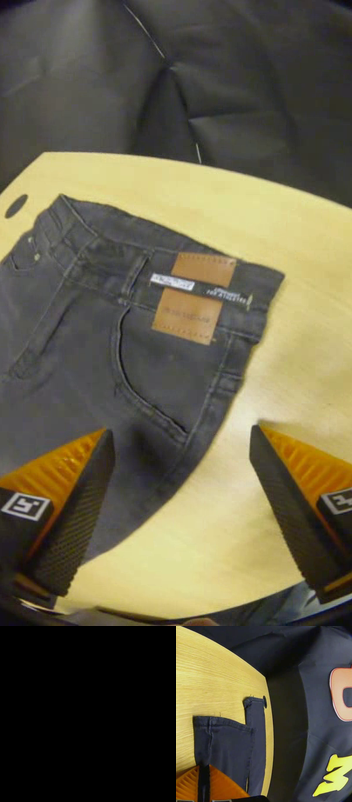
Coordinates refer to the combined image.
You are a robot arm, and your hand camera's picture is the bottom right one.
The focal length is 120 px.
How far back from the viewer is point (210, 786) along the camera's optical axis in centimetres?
8.2

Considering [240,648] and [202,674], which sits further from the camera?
[240,648]

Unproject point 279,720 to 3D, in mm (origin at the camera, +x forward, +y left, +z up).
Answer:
(607, -78, -37)

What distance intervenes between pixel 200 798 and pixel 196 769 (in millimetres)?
59

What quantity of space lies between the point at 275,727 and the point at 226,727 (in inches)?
18.02

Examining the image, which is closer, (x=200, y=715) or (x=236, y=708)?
(x=200, y=715)

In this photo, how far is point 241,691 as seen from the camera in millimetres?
269

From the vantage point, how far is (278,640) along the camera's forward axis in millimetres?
481

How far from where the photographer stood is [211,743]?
0.481ft

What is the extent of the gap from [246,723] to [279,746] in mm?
411

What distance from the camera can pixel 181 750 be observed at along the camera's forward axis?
10.2 cm

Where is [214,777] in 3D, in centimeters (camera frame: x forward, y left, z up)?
(10.1, 4.4, -7.7)

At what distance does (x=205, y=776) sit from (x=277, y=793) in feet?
2.629

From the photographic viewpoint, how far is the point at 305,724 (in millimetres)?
554

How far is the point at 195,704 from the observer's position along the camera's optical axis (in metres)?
0.130

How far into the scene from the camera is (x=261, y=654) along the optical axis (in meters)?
0.544
